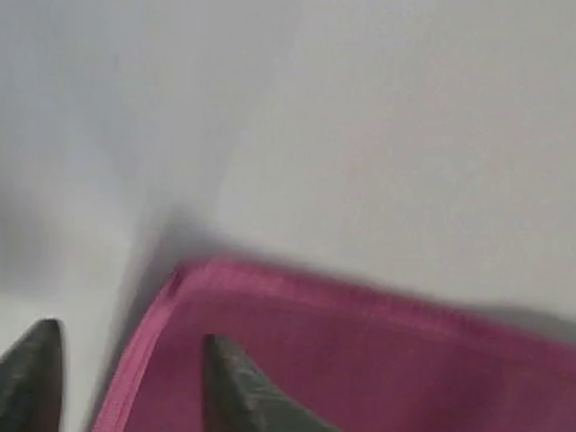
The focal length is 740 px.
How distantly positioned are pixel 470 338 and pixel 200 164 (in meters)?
0.10

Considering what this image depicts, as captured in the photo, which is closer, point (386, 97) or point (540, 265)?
point (386, 97)

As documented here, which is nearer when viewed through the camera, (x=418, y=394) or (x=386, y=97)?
(x=386, y=97)

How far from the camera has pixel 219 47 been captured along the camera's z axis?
149mm

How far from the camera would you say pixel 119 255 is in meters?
0.15

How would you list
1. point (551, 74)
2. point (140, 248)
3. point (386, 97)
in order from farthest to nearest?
point (551, 74)
point (386, 97)
point (140, 248)

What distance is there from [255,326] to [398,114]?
0.06m

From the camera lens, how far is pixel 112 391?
0.16 meters

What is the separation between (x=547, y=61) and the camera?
195 mm

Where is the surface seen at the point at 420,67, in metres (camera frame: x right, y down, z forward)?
(0.028, -0.033, 0.176)

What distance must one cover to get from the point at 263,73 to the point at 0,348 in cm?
7.8

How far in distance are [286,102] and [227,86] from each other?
0.047ft

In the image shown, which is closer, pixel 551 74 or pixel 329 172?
pixel 329 172

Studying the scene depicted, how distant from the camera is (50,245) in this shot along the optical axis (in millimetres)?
142

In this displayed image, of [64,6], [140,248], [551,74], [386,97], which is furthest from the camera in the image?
[551,74]

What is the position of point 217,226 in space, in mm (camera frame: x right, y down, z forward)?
(-16, 2, 161)

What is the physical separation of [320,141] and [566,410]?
0.417ft

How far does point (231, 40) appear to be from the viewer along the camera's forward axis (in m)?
0.15

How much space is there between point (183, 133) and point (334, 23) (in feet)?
0.13

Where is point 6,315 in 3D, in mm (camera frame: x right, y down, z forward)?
(-57, 20, 141)

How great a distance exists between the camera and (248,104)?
15.6 cm

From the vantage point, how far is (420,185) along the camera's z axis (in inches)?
7.32

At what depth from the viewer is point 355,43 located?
0.17 m
